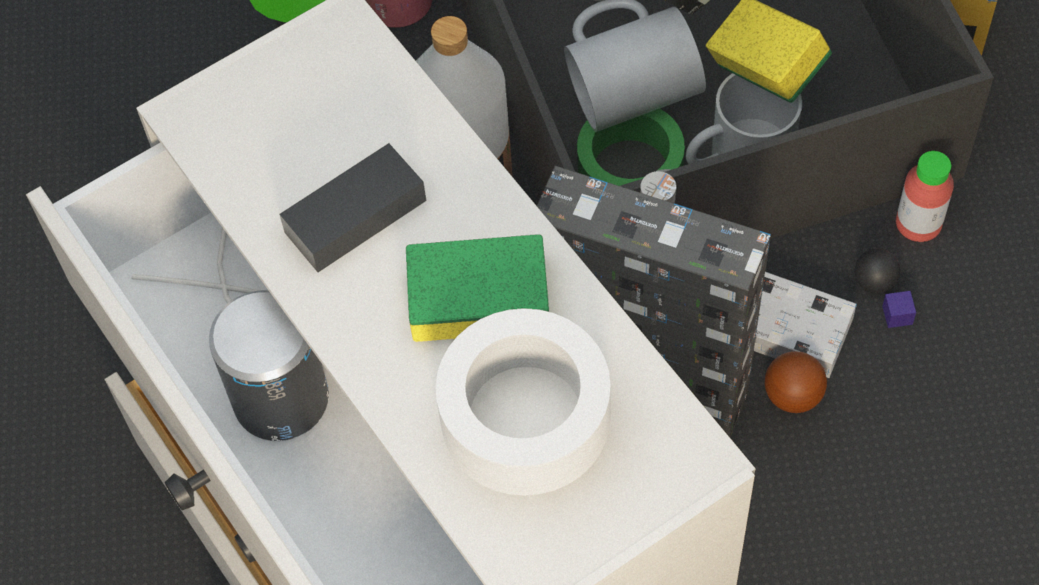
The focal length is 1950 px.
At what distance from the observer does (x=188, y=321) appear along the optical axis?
1529 millimetres

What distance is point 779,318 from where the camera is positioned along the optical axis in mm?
1819

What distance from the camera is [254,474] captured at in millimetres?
1463

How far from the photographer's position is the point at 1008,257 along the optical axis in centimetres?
187.5

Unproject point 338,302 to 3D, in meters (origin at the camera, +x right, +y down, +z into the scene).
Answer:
(-0.127, 0.007, 1.367)

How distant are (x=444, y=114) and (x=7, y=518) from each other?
636mm

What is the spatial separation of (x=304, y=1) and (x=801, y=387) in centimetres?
58.7

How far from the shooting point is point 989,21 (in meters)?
1.928

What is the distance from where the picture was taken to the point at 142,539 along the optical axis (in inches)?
69.64

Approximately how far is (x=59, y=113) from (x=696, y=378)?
74.1 centimetres

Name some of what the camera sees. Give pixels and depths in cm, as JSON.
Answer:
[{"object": "sponge", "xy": [769, 49], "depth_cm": 182.6}, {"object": "bottle", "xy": [925, 197], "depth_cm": 182.3}]

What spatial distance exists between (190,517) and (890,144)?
726mm

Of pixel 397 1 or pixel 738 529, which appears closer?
pixel 738 529

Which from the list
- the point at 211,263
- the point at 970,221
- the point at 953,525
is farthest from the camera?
the point at 970,221

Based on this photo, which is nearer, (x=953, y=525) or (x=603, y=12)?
(x=953, y=525)

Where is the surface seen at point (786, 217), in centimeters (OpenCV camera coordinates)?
(25.6, -7.2, 186.9)

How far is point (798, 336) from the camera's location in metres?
1.809

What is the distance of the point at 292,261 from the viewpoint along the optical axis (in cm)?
138.5
